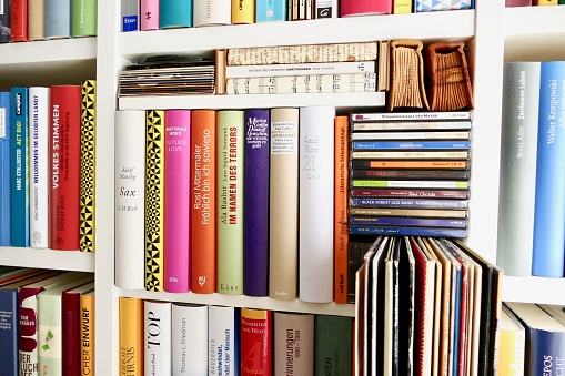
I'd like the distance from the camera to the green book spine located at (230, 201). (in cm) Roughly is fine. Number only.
65
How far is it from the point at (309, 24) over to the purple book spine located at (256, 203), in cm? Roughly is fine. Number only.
21
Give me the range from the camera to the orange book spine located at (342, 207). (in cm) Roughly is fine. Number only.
63
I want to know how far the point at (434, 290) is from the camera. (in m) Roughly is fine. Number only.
0.49
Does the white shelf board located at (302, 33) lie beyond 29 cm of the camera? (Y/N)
Y.
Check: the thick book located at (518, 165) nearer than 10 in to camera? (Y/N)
N.
